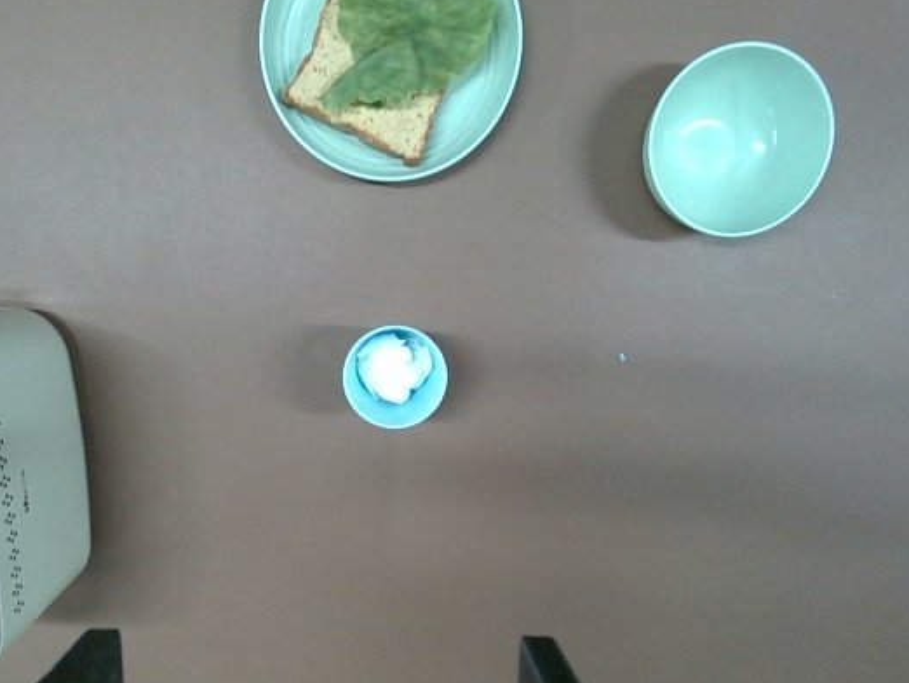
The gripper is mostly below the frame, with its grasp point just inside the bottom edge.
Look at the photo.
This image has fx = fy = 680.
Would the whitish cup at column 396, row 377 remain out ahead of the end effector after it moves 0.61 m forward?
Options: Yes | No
No
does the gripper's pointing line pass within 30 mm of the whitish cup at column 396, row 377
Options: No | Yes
No
